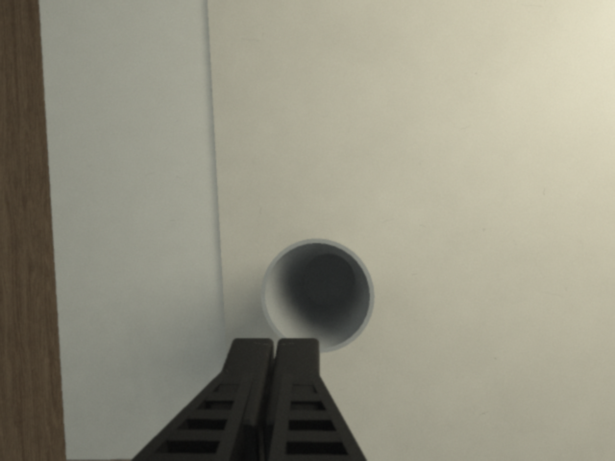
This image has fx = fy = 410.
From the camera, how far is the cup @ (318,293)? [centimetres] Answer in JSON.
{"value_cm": 38.4}
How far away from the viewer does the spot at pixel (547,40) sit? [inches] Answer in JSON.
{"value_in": 14.4}
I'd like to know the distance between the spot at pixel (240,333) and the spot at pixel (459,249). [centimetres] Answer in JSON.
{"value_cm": 21.8}
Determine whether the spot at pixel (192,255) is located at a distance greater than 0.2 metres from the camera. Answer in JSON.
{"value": true}
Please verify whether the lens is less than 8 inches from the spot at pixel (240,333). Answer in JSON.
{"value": false}
